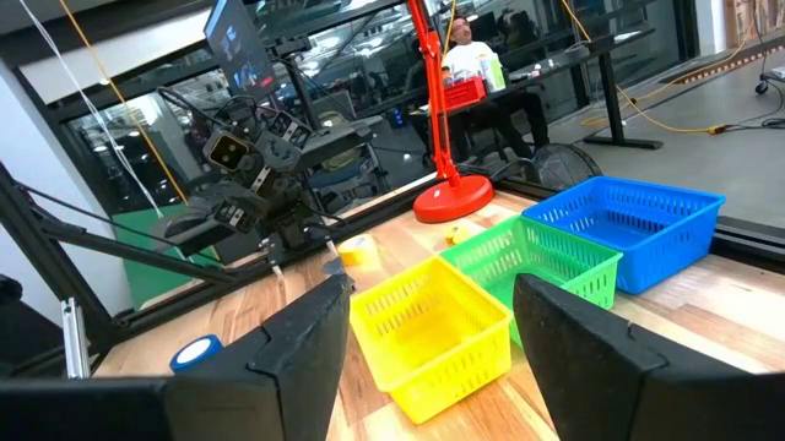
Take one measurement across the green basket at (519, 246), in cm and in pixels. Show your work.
Real size: about 15.9 cm
Opposite edges: (462, 243), (612, 297)
Size in pixels = sqrt((612 - 462)^2 + (297 - 243)^2) = 159 px
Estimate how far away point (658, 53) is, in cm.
369.9
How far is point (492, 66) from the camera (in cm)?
225.4
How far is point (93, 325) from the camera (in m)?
0.665
